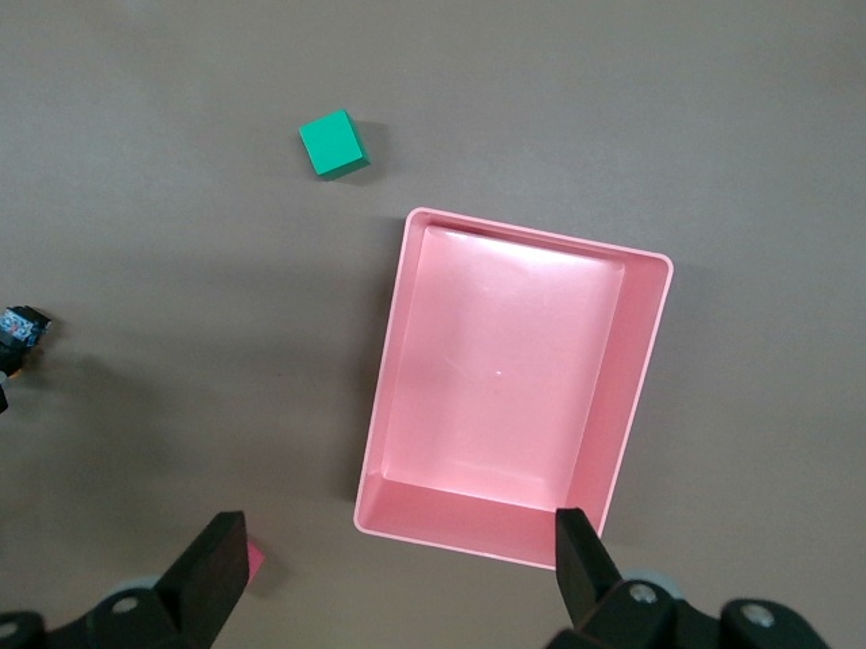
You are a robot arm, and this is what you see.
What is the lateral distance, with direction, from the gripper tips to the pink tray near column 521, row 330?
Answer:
Right: 10.9 centimetres
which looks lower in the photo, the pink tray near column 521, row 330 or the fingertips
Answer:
The fingertips
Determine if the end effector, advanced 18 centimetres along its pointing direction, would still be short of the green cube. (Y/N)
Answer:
Y
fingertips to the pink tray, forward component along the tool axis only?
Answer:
Roughly 41.4 centimetres
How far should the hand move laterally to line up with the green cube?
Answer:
Left: 8.6 centimetres
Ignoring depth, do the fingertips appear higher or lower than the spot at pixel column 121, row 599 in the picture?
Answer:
Higher
